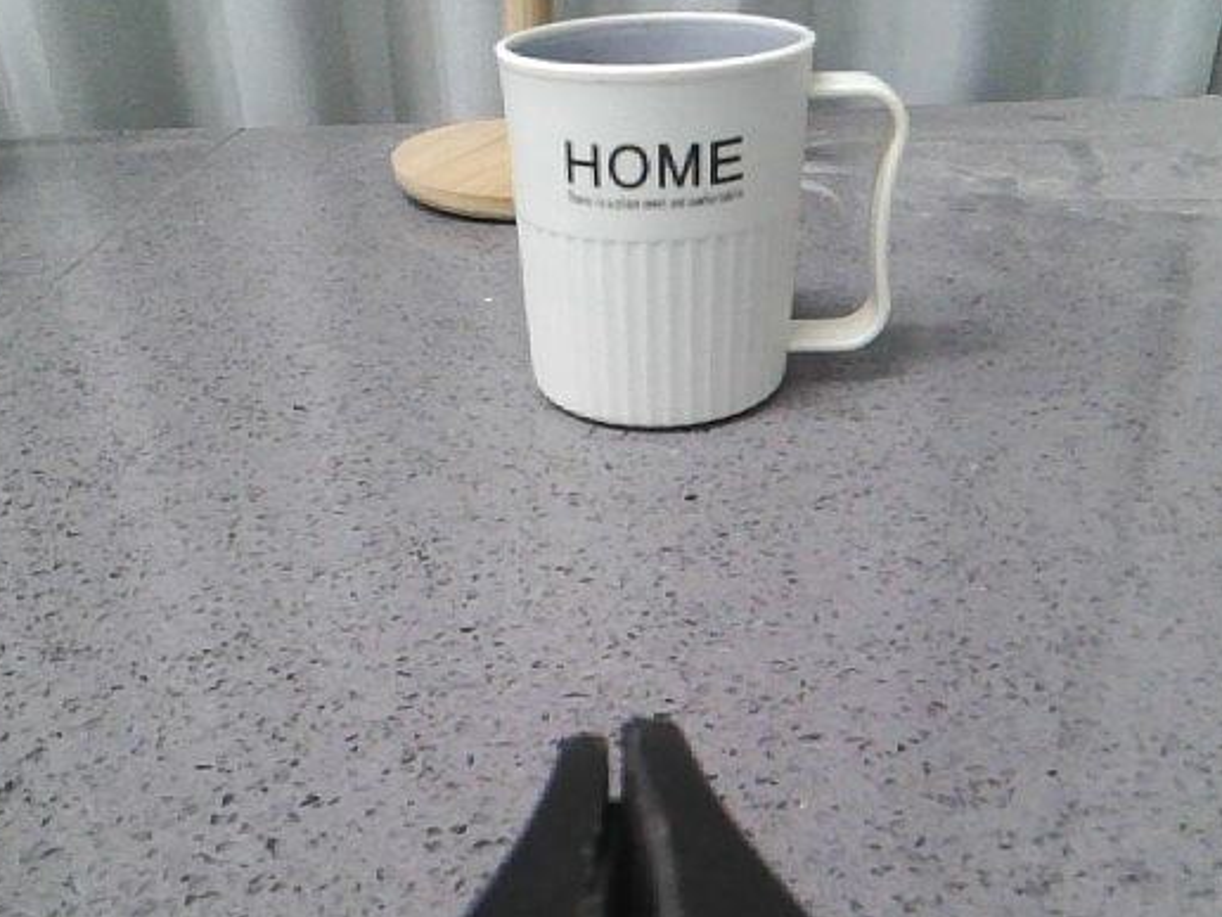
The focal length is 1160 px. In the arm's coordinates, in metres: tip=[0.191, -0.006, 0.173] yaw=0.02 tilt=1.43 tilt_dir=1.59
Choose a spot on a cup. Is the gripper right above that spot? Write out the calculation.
Cup: pixel (659, 126)
Spot straight below the gripper: below the image
Gap right in the image ≈ 0.011 m
Gap up in the image ≈ 0.204 m
Image right, in the arm's axes = (cos(yaw), sin(yaw)) = (cos(0.02), sin(0.02)) = (1.000, 0.020)
Image up, in the arm's axes = (-sin(yaw), cos(yaw)) = (-0.020, 1.000)
Move = gap right · image right + gap up · image up = 0.011 · (1.000, 0.020) + 0.204 · (-0.020, 1.000) = (0.007, 0.204) m
Goal = tip + move = (0.191, -0.006) + (0.007, 0.204) = (0.198, 0.198) m
Distance to move = √(0.007² + 0.204²) = 0.204 m
Lined up (within 0.02 m)? 0.204 ≥ 0.02, so no
